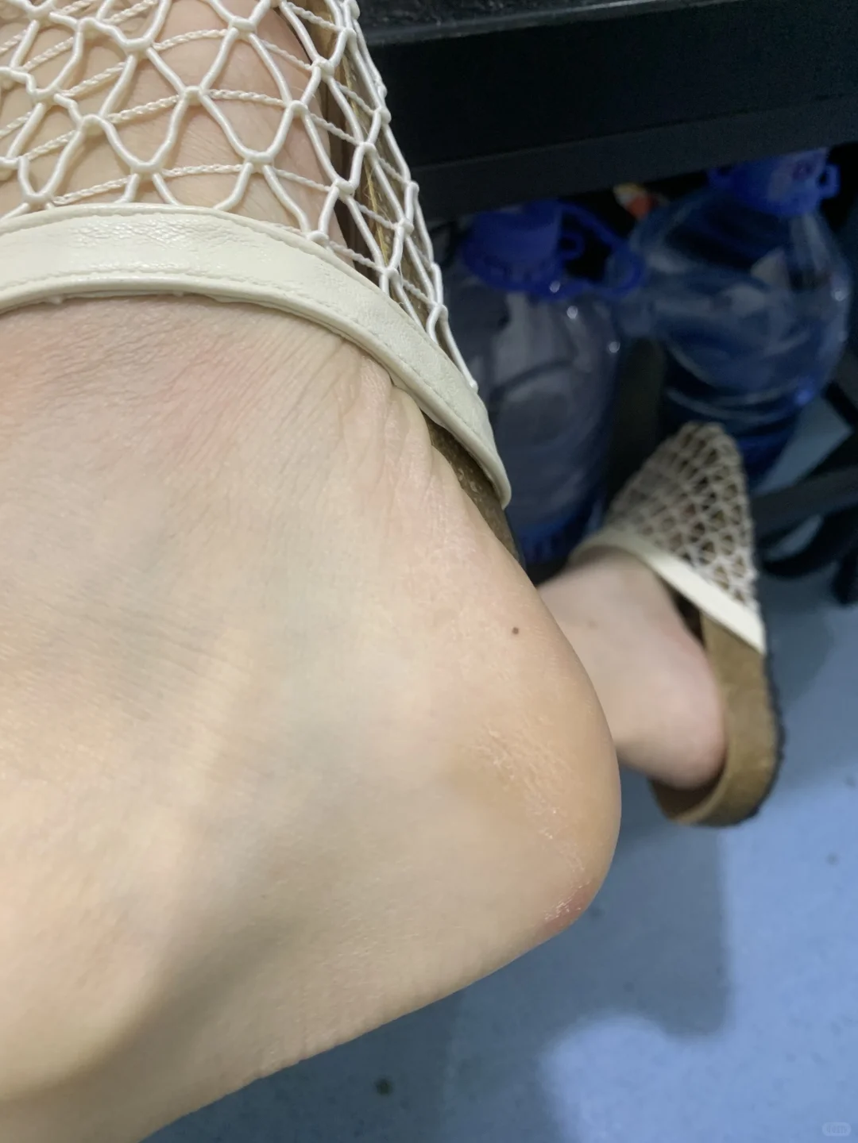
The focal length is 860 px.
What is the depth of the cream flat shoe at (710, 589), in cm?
52.8
